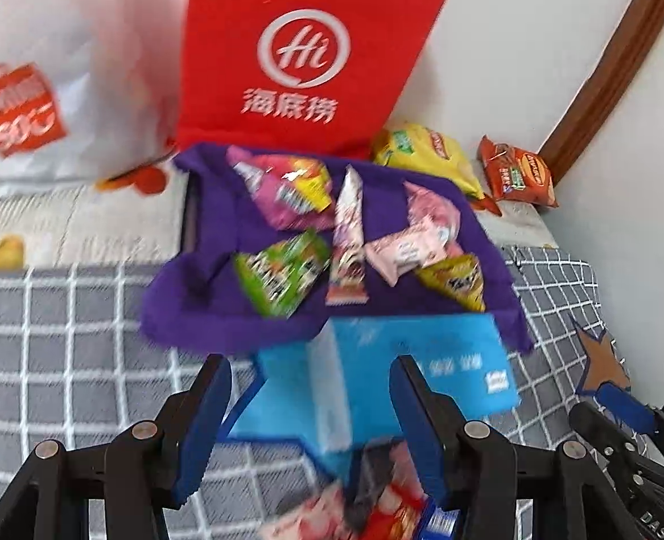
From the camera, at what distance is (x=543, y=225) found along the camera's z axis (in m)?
0.558

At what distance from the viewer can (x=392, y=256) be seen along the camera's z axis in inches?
13.15

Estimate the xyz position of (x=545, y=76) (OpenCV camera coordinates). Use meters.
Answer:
(0.384, -0.339, 0.465)

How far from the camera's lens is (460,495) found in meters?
0.062

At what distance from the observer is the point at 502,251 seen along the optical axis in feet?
1.409

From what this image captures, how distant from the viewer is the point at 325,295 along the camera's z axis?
0.998ft

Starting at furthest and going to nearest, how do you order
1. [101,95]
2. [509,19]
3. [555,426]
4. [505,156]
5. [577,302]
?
[505,156] > [577,302] > [509,19] > [555,426] > [101,95]

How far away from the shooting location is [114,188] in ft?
1.005

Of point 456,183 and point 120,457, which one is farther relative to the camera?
point 456,183

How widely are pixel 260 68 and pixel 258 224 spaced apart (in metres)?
0.152

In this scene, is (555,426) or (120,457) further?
(555,426)

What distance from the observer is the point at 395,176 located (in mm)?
412

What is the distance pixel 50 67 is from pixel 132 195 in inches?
6.38

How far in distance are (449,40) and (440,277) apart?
0.342 metres

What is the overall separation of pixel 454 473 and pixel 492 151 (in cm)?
59.9

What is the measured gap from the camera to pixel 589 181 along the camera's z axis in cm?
55.3

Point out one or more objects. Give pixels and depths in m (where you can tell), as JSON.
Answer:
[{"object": "purple cloth", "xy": [203, 299], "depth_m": 0.257}, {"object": "white plastic bag", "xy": [15, 77]}, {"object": "red paper bag", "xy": [311, 43], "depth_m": 0.274}, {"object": "blue tissue pack", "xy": [373, 380], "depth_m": 0.214}, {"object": "long pink bar", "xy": [348, 242], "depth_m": 0.307}]

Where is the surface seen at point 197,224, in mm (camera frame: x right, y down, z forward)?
(-122, -42, 301)
